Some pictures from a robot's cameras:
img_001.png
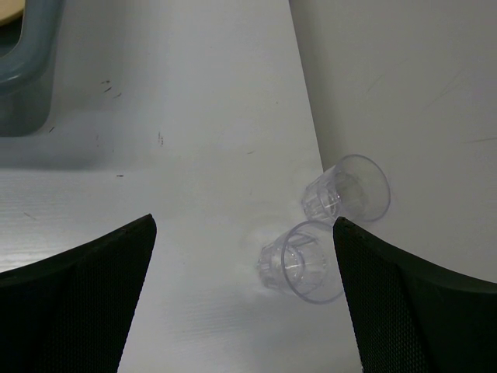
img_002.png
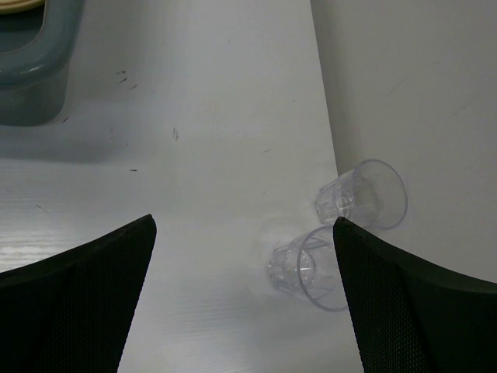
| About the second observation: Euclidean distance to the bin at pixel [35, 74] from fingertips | 16.9 cm |
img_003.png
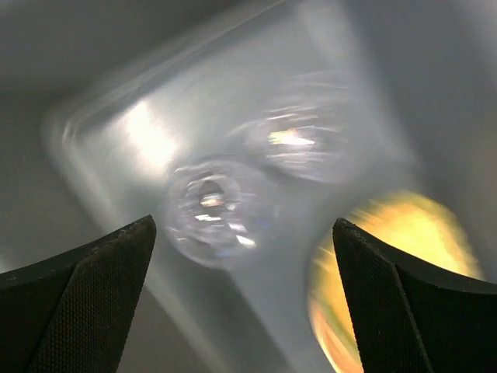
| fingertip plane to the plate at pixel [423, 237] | 10.4 cm |
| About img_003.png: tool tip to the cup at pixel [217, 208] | 19.4 cm |
